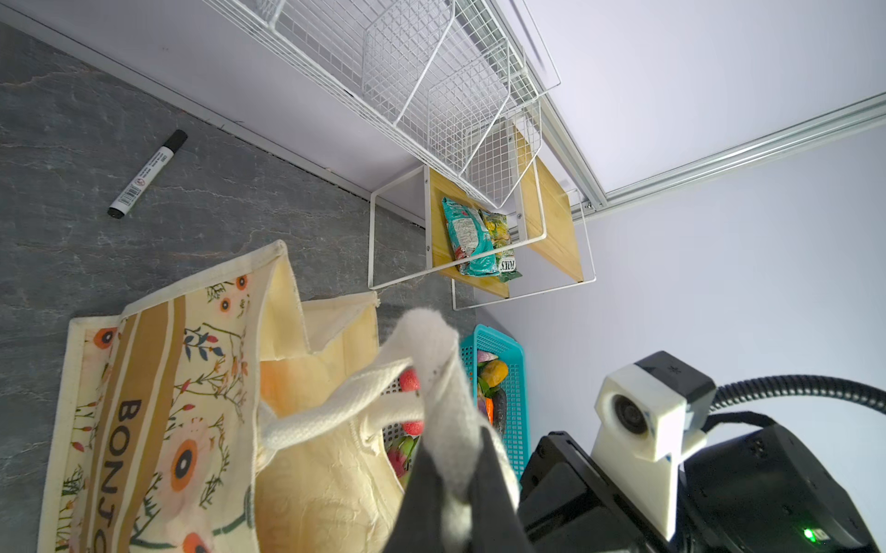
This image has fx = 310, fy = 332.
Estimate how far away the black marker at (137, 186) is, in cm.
37.6
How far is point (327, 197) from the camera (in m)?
0.592
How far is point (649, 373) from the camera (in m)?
0.163
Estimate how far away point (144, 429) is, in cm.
22.5
